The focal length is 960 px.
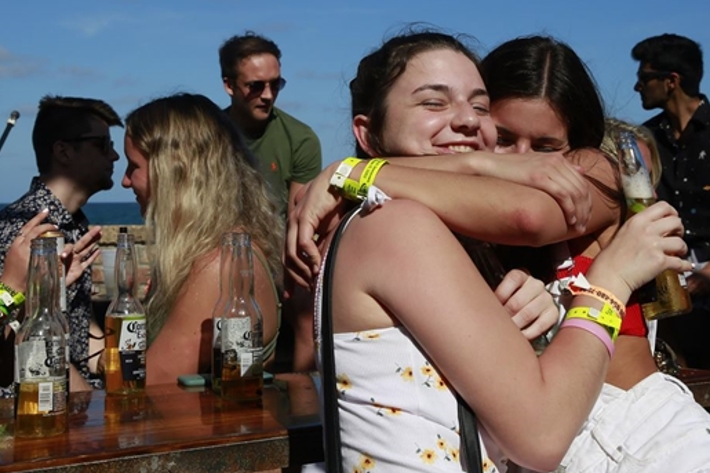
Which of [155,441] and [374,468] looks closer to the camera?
[374,468]

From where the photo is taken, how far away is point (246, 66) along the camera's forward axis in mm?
6123

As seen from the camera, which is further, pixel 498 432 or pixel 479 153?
pixel 479 153

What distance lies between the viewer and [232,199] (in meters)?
3.30

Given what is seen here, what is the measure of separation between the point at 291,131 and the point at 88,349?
99.1 inches

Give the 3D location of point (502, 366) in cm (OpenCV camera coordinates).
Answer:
(25, 22, 167)

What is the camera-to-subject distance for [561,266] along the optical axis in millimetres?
2160

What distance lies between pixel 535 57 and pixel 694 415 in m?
0.88

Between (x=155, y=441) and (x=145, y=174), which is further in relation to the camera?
(x=145, y=174)

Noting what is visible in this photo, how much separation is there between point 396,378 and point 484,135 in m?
0.69

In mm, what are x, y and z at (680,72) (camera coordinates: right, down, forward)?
(1996, -1009, 5981)

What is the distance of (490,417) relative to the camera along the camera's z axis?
1692 millimetres

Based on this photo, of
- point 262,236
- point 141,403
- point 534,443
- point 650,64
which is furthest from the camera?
point 650,64

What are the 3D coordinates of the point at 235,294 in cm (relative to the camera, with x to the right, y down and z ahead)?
(-32, 16, 258)

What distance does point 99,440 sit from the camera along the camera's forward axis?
2183 millimetres

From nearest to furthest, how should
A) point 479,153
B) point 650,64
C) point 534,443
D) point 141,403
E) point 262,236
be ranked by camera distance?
1. point 534,443
2. point 479,153
3. point 141,403
4. point 262,236
5. point 650,64

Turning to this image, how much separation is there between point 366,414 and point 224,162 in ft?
5.64

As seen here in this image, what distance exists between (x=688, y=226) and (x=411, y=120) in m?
4.15

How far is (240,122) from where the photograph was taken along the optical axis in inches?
244

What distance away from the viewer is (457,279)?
5.55 ft

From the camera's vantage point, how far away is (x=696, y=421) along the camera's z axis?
1958mm

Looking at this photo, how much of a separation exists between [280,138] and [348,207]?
13.7ft

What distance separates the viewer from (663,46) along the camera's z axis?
5983 mm
